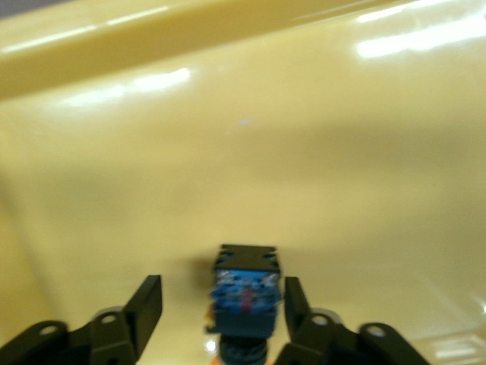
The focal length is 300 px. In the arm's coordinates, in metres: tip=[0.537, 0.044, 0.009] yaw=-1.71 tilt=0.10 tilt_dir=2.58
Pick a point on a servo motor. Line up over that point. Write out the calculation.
Servo motor: at (244, 289)
Spot straight below the gripper: (225, 290)
Error right in the image ≈ 0.011 m
Error up in the image ≈ 0.008 m
Image right, in the arm's axes = (cos(yaw), sin(yaw)) = (cos(-1.71), sin(-1.71)) = (-0.139, -0.990)
Image up, in the arm's axes = (-sin(yaw), cos(yaw)) = (0.990, -0.139)
Move = error right × image right + error up × image up = 0.011 × (-0.139, -0.990) + 0.008 × (0.990, -0.139) = (0.006, -0.012) m
New position = tip + move = (0.537, 0.044) + (0.006, -0.012) = (0.543, 0.032) m
Length of the move = √(0.006² + (-0.012)²) = 0.013 m
Lined up before the move (within 0.02 m)? 0.013 < 0.02, so yes
